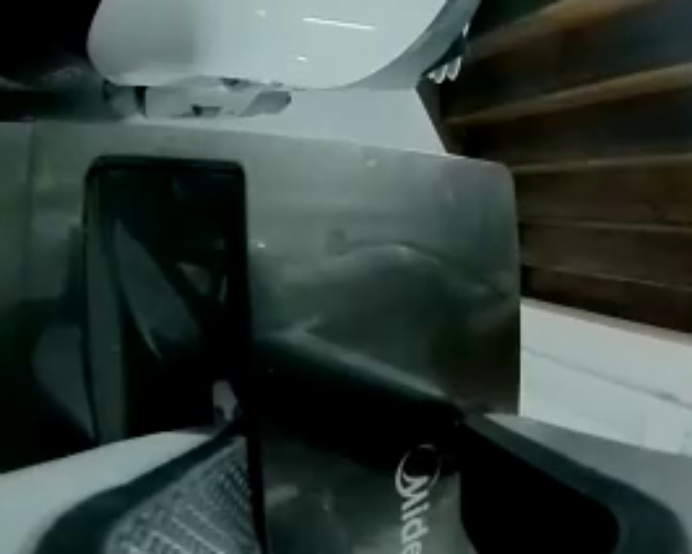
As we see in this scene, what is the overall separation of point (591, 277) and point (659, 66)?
113.5 centimetres

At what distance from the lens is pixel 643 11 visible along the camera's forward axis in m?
0.822

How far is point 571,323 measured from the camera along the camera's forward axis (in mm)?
1673

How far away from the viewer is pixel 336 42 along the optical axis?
1.145 ft

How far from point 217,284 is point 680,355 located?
174.8 cm

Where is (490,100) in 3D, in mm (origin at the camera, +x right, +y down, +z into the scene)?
(590, -711, 1433)

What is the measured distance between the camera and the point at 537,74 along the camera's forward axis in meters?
1.211

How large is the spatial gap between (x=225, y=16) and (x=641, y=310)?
192.3cm

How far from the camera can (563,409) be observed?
6.579 ft

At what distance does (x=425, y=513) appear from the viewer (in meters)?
0.116

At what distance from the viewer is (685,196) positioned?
41.70 inches

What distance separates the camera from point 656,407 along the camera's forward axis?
1.324m

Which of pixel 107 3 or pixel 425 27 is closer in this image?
pixel 107 3

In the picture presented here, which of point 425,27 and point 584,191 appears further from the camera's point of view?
point 584,191

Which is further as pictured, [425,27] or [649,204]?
[649,204]

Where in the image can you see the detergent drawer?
(401, 263)

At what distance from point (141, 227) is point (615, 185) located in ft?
5.409

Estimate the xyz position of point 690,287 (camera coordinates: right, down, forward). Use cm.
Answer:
(127.8, 7.3, 118.5)
